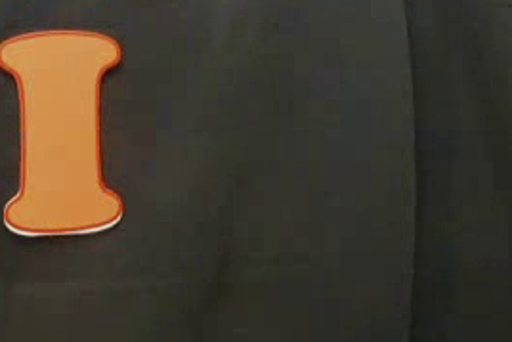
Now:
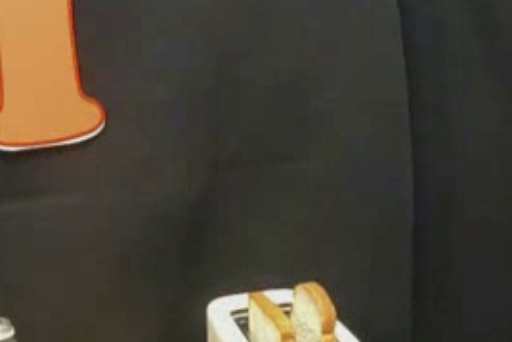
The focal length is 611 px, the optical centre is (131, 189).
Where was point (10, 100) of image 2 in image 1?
[31, 185]
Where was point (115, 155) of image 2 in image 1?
[129, 246]
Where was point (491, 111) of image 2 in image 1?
[495, 217]
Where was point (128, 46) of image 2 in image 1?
[151, 140]
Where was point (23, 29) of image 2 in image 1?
[50, 116]
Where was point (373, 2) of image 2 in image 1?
[390, 102]
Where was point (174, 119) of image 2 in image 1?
[190, 211]
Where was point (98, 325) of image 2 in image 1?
out of view
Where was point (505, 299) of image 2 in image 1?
out of view
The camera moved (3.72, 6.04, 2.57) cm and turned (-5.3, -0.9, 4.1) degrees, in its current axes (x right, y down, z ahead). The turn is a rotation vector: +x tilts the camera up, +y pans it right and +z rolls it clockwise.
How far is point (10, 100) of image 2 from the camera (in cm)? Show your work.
Match in image 1: (31, 185)
Lens distortion: too large to triangulate
Depth ≈ 82.3 cm
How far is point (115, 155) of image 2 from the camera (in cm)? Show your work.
Match in image 1: (129, 246)
Lens distortion: too large to triangulate
Depth ≈ 86.0 cm
